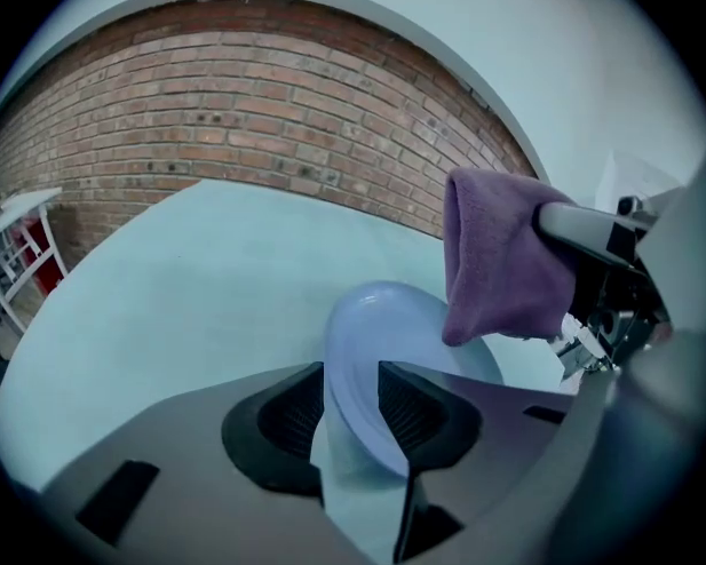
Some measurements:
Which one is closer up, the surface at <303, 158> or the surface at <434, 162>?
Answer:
The surface at <303, 158>.
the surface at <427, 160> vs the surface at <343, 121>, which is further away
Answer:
The surface at <427, 160>.
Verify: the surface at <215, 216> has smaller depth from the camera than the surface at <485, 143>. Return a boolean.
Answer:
True
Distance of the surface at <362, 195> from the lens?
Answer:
0.628m.
